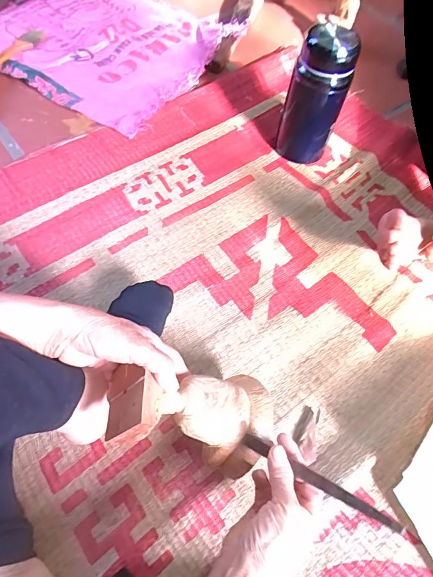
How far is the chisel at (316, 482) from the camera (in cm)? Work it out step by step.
Edge pixels: (244, 436), (402, 533)
True size ≈ 18.0 cm
Size in the image = √((402 − 244)² + (533 − 436)²) = 185 px
Focal length ≈ 390 px
Distance = focal length × true size ÷ size in the image = 390 × 18.0 ÷ 185 = 37.9 cm
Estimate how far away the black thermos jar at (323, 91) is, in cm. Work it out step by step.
Edge pixels: (340, 25), (291, 161)
True size ≈ 24.9 cm
Size in the image = √((340 − 291)² + (161 − 25)²) = 145 px
Distance = focal length × true size ÷ size in the image = 390 × 24.9 ÷ 145 = 67.0 cm
